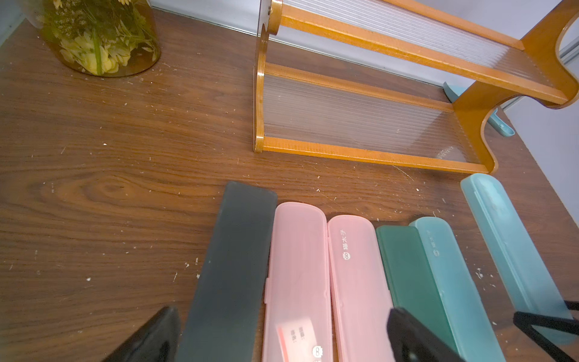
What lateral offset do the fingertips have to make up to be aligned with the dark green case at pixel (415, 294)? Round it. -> Right: 16 centimeters.
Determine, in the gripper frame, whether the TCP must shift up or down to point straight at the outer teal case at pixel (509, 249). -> Down.
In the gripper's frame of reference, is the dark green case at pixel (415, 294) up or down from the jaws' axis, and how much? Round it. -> Down: 14 centimeters.
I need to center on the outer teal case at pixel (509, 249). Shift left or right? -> Right.
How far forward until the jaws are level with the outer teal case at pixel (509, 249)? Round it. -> 15 centimeters.
